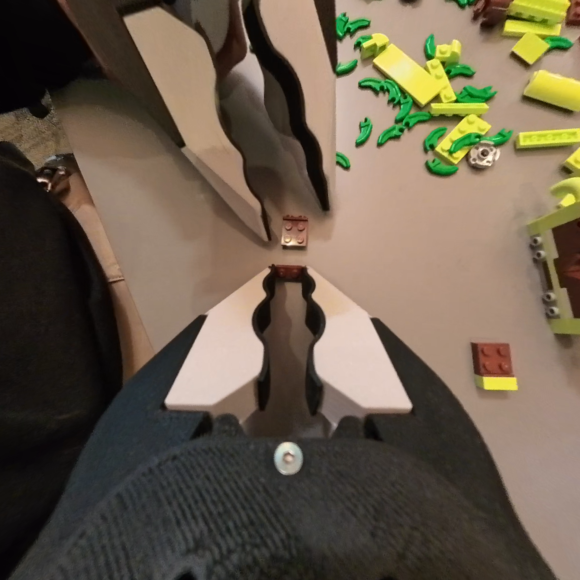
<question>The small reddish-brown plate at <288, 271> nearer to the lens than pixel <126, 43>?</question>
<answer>no</answer>
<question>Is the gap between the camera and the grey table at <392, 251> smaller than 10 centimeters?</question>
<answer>no</answer>
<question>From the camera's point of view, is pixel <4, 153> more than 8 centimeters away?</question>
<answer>yes</answer>
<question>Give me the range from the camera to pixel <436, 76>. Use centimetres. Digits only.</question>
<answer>15.7</answer>
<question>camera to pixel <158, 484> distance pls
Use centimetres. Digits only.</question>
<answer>4.6</answer>
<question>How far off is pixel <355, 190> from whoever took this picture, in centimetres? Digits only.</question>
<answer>15.9</answer>
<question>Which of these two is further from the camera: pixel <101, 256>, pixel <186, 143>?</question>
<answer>pixel <101, 256></answer>
